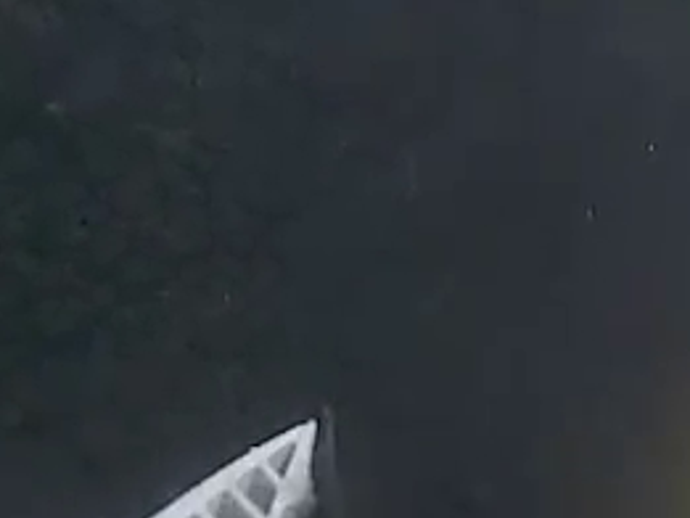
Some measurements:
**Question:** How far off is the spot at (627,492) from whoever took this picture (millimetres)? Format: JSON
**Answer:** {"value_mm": 310}

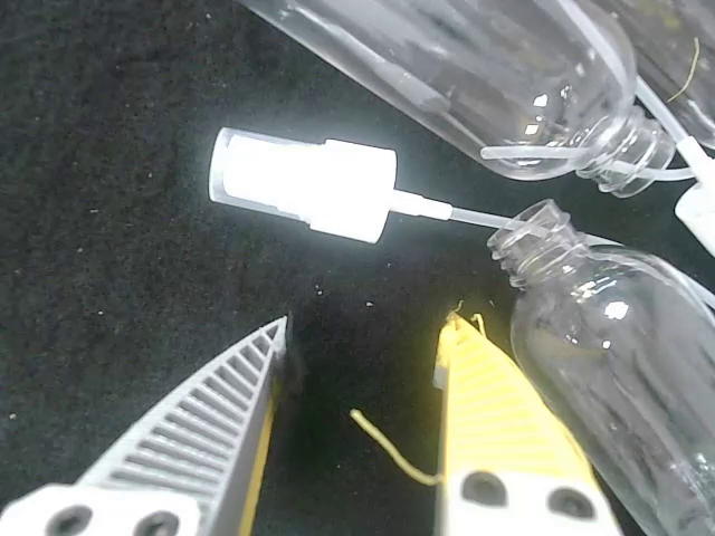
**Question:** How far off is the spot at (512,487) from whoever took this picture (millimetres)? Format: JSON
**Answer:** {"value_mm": 80}

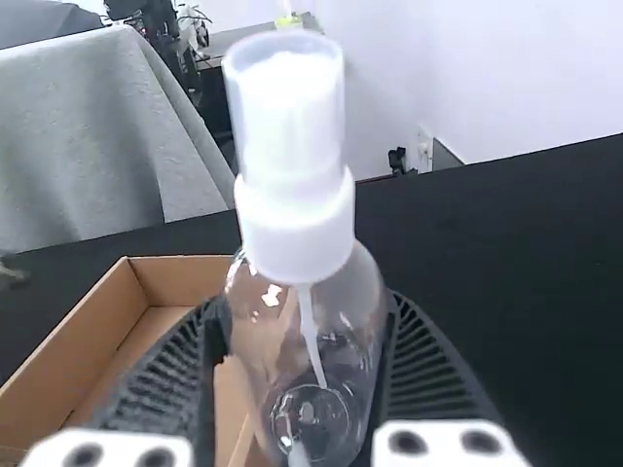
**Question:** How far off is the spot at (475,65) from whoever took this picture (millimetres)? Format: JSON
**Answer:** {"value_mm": 852}

